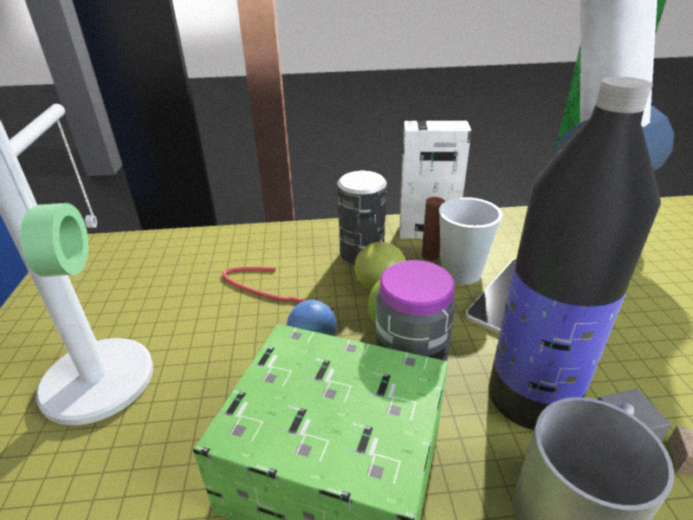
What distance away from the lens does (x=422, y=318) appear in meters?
0.412

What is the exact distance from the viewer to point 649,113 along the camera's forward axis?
1.999ft

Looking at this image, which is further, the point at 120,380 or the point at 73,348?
the point at 120,380

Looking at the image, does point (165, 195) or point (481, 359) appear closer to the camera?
point (481, 359)

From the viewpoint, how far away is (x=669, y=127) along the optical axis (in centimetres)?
63.4

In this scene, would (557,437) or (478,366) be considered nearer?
(557,437)

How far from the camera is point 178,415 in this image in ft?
1.566

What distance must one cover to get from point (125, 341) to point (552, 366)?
0.453 m

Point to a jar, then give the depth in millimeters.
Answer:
(416, 308), 406 millimeters

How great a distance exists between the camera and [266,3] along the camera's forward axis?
1.563 m

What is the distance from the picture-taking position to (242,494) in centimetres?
35.8

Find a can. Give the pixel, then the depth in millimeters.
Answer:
(360, 212), 631 millimeters

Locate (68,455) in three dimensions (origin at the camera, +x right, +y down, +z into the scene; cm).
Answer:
(-25.9, 18.2, 44.3)

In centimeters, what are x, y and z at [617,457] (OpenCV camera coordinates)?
(21.5, 15.6, 37.7)

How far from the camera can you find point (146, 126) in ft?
5.545

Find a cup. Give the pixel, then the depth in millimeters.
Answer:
(467,240), 596 millimeters

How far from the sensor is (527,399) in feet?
1.437

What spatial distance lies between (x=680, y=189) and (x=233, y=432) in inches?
109.86

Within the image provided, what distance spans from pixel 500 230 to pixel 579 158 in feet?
1.435

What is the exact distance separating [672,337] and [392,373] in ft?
1.229
